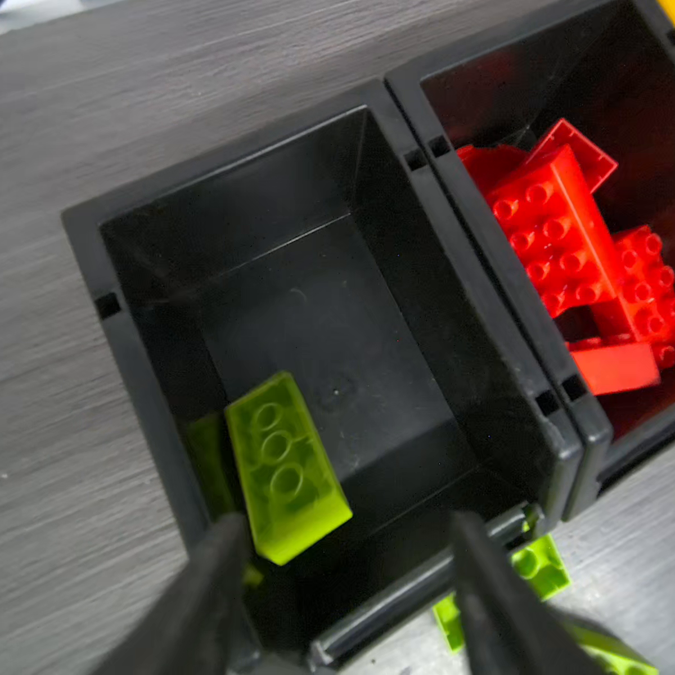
<question>Imagine arms parked at each side of the frame. Which arm, left or right, would need to stretch less to reach the lime green lego at x=535, y=561?</question>
<answer>right</answer>
<question>Is there more horizontal room between the lime green lego at x=535, y=561 and the left edge of the photo than between it and the right edge?</question>
<answer>yes</answer>
